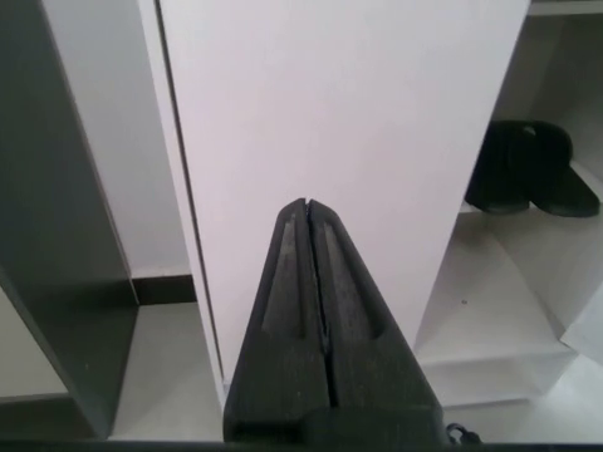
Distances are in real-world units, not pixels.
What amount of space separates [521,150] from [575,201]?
0.332ft

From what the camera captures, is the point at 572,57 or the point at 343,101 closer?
the point at 343,101

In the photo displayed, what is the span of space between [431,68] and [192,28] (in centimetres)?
17.1

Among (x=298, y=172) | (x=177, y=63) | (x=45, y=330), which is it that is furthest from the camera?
(x=45, y=330)

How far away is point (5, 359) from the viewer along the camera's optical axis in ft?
1.486

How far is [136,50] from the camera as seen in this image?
53.3 centimetres

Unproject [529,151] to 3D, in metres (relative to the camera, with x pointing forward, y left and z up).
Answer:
(0.559, -0.292, 0.096)

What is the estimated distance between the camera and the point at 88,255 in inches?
22.69

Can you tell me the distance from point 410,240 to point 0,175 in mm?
406

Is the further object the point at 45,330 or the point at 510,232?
the point at 510,232

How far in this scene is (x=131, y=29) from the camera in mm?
521

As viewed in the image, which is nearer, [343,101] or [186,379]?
[343,101]

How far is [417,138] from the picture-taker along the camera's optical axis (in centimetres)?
34.9

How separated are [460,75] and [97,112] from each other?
48.7cm

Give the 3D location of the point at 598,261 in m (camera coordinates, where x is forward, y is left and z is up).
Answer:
(0.552, -0.373, -0.045)

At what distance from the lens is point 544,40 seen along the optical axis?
24.63 inches

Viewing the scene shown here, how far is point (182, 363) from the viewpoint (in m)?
0.731

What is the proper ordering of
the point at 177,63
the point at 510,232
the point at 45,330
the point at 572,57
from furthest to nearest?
the point at 510,232 > the point at 572,57 > the point at 45,330 > the point at 177,63

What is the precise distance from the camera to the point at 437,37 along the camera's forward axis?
0.978ft

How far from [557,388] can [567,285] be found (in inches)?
8.97

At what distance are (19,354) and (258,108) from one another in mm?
397

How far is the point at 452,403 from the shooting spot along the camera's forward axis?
68.3 centimetres

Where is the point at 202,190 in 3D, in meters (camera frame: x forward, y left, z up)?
(0.342, 0.083, 0.030)
